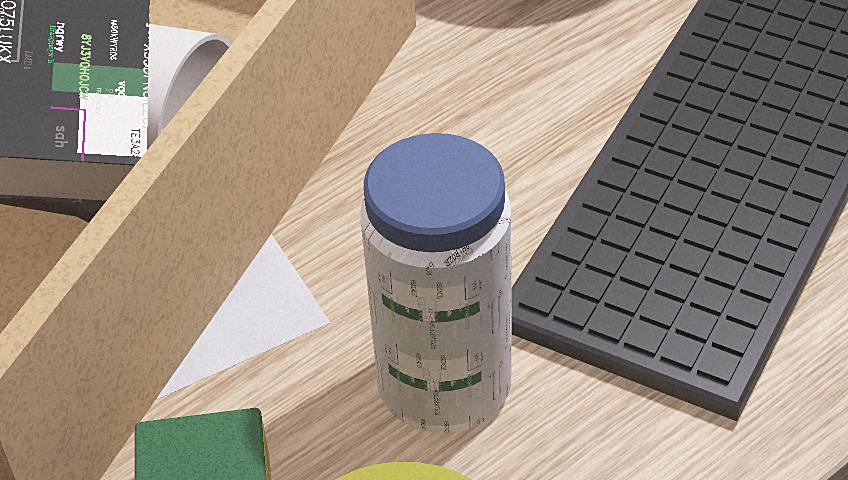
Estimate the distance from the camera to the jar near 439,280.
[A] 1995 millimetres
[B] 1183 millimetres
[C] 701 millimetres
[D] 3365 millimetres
C
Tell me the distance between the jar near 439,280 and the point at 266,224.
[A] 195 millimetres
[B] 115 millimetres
A
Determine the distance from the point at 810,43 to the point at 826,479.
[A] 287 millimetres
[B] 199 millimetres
A
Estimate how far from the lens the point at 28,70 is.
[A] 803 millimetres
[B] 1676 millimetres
A
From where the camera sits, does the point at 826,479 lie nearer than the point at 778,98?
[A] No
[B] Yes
B
